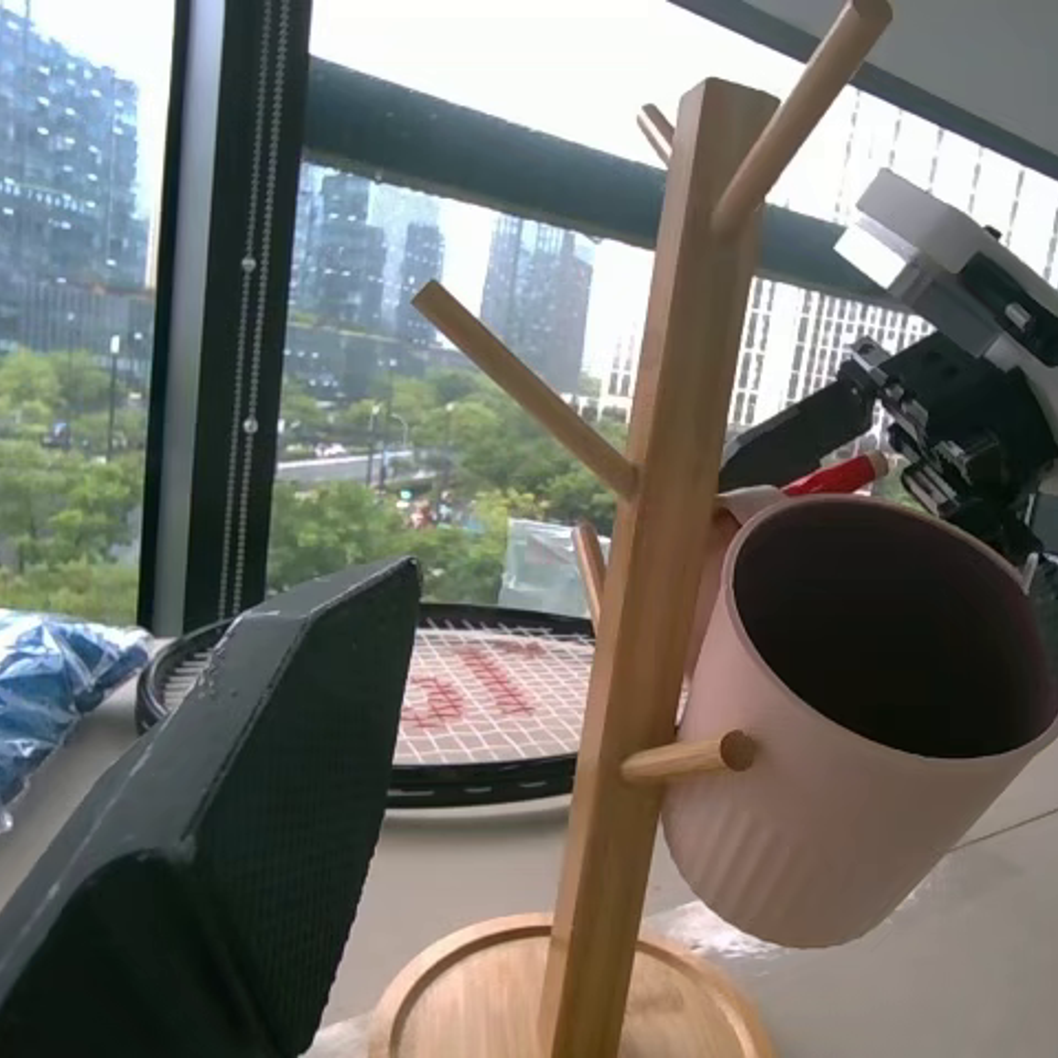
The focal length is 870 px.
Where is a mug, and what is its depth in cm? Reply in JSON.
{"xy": [856, 765], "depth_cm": 16.3}
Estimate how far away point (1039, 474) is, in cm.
25.2
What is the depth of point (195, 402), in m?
0.63
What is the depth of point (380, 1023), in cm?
25.2
